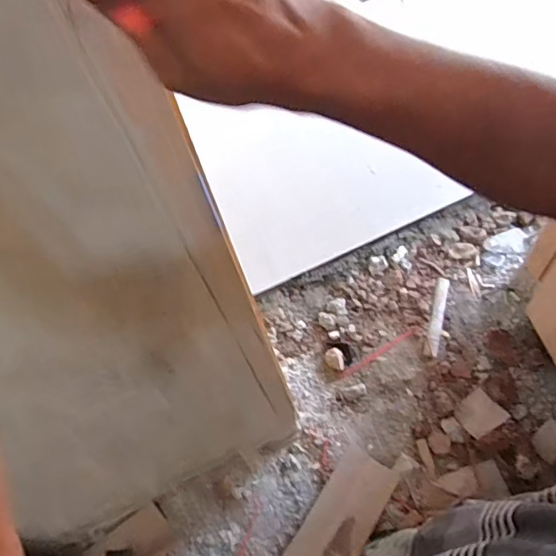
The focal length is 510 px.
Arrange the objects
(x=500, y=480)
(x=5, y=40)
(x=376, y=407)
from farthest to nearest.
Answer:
(x=376, y=407), (x=500, y=480), (x=5, y=40)

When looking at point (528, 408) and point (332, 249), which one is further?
point (332, 249)

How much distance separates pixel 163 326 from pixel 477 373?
3.445 feet

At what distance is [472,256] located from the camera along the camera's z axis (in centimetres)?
162.4

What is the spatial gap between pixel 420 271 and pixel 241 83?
1460mm

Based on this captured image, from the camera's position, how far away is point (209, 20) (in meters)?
0.214

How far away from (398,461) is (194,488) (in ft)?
1.806

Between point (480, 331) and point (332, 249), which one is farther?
point (332, 249)

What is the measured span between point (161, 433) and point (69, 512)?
0.394 meters

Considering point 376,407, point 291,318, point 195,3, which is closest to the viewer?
point 195,3

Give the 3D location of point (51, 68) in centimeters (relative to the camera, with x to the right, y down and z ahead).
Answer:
(-15.8, -14.6, 37.4)

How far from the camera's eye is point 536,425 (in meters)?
1.351

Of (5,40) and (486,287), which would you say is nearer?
(5,40)

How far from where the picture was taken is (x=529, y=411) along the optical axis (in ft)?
4.482

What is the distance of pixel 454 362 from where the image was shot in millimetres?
1458

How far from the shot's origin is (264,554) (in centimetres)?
126.4

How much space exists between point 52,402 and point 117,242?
314 mm

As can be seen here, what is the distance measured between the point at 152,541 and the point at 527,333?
1.203 metres

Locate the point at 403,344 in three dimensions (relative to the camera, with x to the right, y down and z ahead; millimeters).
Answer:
(381, 202, 1506)

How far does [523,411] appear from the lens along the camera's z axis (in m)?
1.366

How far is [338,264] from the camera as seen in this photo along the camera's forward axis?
5.369 feet

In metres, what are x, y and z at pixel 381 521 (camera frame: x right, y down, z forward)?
(0.273, 0.639, 1.285)

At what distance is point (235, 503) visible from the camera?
1307mm
